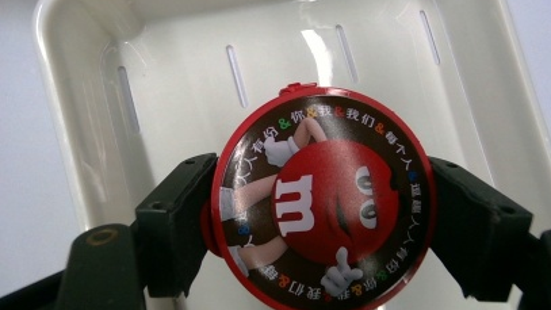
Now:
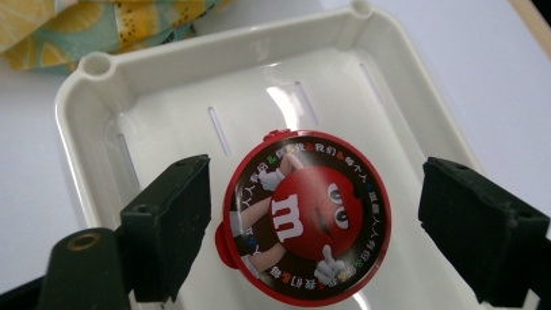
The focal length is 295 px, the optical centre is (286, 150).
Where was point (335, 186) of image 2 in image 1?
[366, 170]
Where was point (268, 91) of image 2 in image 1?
[303, 33]
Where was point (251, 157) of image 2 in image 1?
[256, 117]
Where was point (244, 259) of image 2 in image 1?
[232, 250]
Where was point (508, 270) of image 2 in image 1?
on the gripper
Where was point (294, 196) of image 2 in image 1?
[308, 178]
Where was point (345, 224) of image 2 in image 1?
[373, 222]
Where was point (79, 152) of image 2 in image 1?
[62, 83]
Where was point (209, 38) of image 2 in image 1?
out of view
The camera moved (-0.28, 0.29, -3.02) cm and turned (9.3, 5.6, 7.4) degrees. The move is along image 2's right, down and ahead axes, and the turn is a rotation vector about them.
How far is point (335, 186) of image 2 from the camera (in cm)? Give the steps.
In image 1: (366, 170)
Lens distortion: small
Without the rotation = (366, 170) rotated by (-9.3, -5.6, -7.4) degrees = (342, 209)
Disparity in y = 209 - 186 = 23 px
Pixels from centre = 209 - 150 = 59 px
Depth = (focal length * move down - pixels from centre * move ahead) / disparity = (295 * 0.29 - 59 * (-3.02)) / 23 = (85.55 - (-178.18)) / 23 = 263.73 / 23 = 11.5 cm
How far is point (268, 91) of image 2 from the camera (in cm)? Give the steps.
In image 1: (303, 33)
Lens distortion: small
Without the rotation = (303, 33) rotated by (-9.3, -5.6, -7.4) degrees = (263, 86)
Disparity in x = 263 - 268 = -5 px, too small to triangulate
Depth by eye ≈ 20.5 cm
